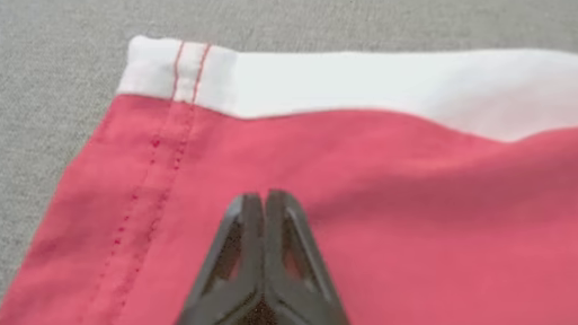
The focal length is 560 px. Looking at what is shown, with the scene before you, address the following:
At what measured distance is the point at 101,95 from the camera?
0.567 ft

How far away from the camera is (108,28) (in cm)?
20.6

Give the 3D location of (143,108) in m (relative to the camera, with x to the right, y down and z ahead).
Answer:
(-0.037, -0.013, 0.138)

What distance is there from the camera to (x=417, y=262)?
11.2 centimetres

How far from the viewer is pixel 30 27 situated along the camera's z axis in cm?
21.0

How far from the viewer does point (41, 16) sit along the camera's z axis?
21.8 cm

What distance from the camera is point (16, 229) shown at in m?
0.135

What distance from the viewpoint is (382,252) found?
4.37 inches

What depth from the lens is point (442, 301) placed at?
0.108 meters

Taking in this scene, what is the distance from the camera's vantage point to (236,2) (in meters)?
0.218
